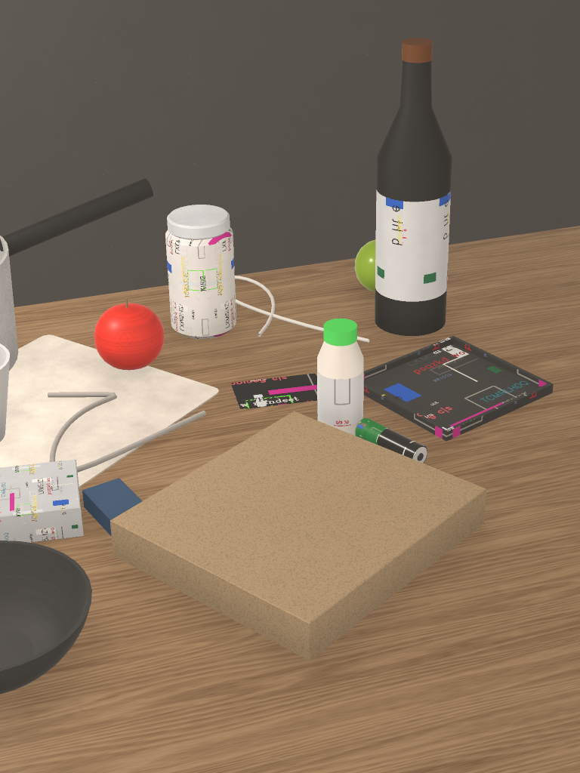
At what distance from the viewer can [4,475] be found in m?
1.156

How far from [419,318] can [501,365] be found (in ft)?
0.364

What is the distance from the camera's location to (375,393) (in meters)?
1.315

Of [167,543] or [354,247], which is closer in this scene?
[167,543]

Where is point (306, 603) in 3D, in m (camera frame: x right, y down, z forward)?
(0.012, 0.157, 0.987)

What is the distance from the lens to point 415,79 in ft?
4.379

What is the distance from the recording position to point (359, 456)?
1164 mm

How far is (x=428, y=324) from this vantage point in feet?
4.725

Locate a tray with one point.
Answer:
(452, 387)

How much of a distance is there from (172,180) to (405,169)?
548 mm

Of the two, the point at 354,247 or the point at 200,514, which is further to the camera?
the point at 354,247

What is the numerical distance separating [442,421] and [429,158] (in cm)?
26.9

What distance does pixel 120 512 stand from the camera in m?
1.124

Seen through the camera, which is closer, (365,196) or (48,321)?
(48,321)

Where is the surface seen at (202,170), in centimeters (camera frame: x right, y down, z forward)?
(-11.7, -29.0, 183.5)

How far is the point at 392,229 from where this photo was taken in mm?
1393

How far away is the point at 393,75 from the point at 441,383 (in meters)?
0.663

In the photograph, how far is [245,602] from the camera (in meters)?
1.009
